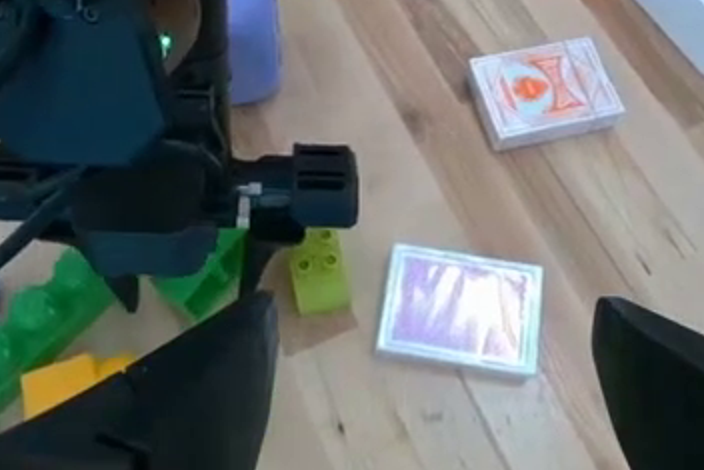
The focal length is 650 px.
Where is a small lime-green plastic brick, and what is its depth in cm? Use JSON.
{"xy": [321, 283], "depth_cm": 38.7}
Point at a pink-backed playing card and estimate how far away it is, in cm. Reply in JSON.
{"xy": [463, 299], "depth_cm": 38.3}
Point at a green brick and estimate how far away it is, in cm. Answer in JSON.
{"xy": [197, 293], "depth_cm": 38.0}
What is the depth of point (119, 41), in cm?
19.2
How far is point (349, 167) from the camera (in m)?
0.320
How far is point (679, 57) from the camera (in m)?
0.484
